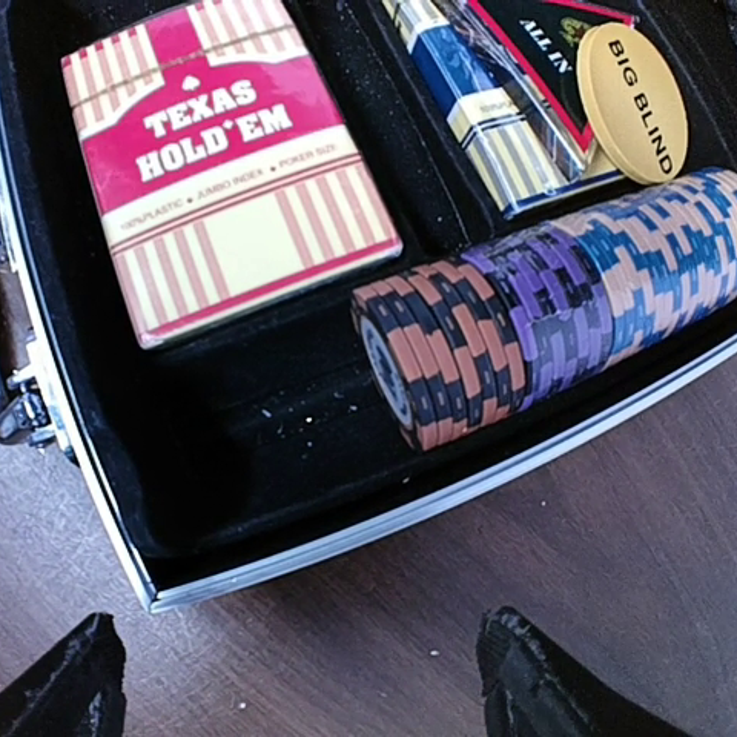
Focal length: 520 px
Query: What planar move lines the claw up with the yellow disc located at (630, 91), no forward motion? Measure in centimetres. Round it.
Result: right: 9 centimeters, up: 11 centimeters
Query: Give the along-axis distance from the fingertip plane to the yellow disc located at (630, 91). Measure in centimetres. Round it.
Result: ~6 centimeters
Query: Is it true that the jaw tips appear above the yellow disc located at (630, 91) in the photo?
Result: no
